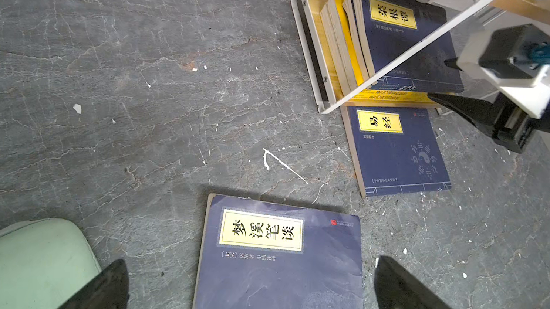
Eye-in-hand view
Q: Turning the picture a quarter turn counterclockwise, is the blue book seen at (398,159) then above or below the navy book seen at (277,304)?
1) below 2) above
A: 2
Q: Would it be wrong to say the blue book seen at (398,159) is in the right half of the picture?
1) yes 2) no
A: 2
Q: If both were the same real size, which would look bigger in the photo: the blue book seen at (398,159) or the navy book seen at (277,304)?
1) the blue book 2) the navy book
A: 2
